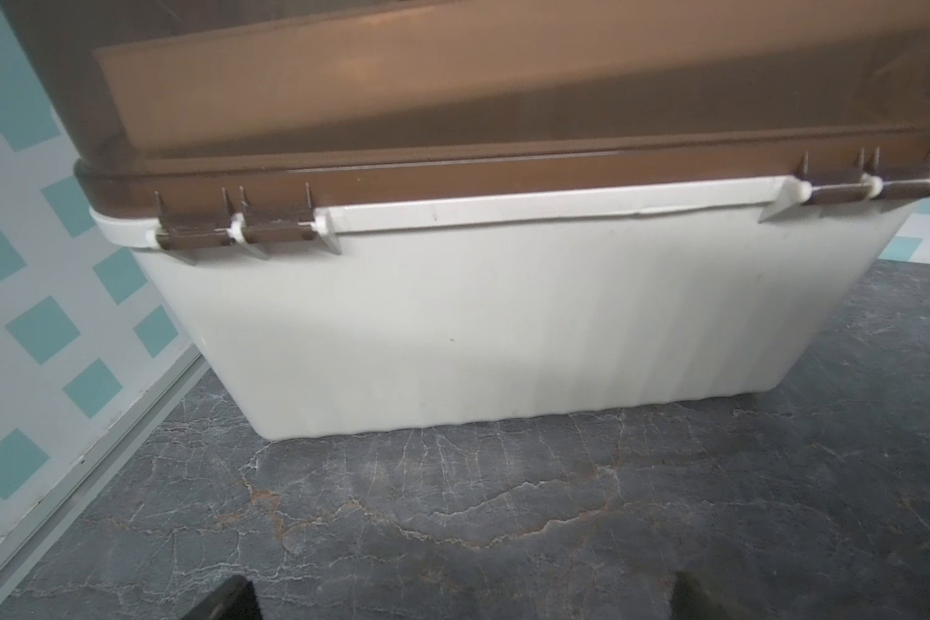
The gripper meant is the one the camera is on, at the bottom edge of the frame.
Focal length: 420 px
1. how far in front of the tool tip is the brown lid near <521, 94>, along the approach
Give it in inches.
3.2 inches
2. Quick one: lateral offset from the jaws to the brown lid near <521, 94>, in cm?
Right by 1.7 centimetres
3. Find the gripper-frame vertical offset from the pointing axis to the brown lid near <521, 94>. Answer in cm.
Up by 9.9 centimetres
